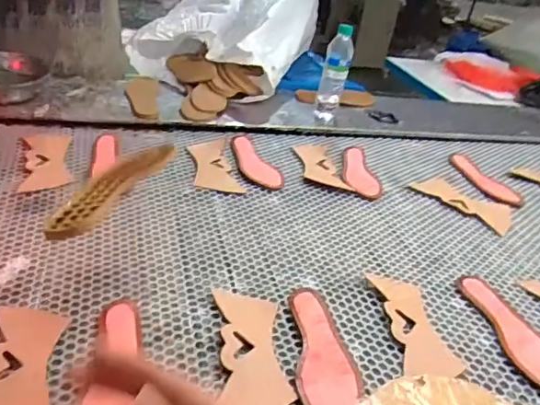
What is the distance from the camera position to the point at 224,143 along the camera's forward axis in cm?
111.2

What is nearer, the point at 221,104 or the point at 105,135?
the point at 105,135

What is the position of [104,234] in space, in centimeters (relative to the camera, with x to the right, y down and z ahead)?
(-26.0, 5.0, 80.6)

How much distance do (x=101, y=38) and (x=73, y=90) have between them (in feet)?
0.499

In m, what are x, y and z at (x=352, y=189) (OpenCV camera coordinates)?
(0.167, -0.027, 1.045)

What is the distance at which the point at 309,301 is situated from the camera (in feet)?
2.315

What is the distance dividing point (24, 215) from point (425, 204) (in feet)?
2.411

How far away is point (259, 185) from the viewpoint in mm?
997

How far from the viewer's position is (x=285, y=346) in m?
0.662

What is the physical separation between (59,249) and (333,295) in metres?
0.410

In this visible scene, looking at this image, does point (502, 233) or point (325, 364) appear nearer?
point (325, 364)

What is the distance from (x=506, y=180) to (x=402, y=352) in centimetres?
65.4

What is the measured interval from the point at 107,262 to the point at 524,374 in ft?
1.940

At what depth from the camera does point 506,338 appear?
2.383 feet

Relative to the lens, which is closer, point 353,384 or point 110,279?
point 353,384

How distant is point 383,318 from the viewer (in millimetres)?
731

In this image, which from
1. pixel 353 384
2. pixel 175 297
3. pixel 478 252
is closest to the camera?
pixel 353 384

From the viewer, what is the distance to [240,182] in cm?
99.1

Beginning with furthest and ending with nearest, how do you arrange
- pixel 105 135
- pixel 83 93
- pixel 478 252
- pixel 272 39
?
pixel 272 39 > pixel 83 93 > pixel 105 135 > pixel 478 252

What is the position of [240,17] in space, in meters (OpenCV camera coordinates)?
(-0.076, -0.480, 1.334)

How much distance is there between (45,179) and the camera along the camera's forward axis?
89.7 centimetres

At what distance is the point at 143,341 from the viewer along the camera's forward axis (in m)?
0.634

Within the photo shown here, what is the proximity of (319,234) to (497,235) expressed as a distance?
0.347 metres
